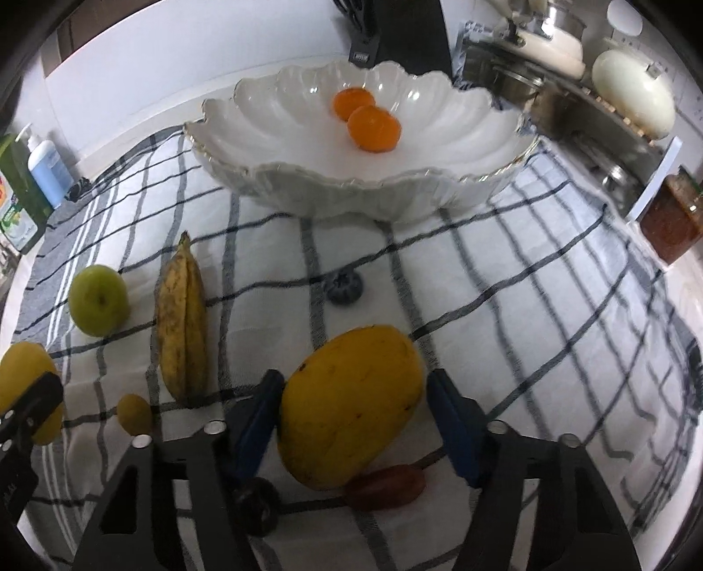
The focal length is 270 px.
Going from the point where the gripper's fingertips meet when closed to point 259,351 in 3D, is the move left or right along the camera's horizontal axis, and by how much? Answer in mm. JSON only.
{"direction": "left", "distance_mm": 51}

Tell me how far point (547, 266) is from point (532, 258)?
0.015 metres

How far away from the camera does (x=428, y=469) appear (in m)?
0.107

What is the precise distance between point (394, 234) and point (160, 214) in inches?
8.16

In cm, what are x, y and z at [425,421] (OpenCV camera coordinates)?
(3.4, 5.7, 11.9)

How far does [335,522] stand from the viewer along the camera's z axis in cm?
9.3

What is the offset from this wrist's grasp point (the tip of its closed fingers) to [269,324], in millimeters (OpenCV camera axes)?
(-48, -24, 13)

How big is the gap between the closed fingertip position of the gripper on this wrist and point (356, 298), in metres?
0.041

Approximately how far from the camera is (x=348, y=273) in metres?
0.144

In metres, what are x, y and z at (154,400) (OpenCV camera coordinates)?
(-0.114, 0.056, 0.115)

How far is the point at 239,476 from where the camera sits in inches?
2.37

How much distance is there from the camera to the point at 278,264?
0.162 meters

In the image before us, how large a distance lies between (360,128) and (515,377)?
216 mm

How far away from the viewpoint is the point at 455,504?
9.7 centimetres

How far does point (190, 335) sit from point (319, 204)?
0.093 meters

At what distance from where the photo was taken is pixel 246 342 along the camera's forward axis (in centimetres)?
13.6

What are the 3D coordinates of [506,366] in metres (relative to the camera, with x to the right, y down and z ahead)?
(0.085, 0.036, 0.133)

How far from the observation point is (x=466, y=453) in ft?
0.223

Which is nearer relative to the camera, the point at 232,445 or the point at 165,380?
the point at 232,445

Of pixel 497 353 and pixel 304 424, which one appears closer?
pixel 304 424

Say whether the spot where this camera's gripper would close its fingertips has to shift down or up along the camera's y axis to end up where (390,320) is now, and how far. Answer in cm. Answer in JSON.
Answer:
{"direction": "up", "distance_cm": 2.7}

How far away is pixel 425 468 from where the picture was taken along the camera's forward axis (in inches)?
4.22

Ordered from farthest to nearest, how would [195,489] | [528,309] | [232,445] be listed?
[528,309] → [232,445] → [195,489]

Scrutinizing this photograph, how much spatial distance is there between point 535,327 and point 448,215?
0.336 feet

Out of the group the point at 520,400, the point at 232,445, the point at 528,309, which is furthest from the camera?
the point at 528,309

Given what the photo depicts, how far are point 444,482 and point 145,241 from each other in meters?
0.267

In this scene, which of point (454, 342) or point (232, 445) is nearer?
point (232, 445)
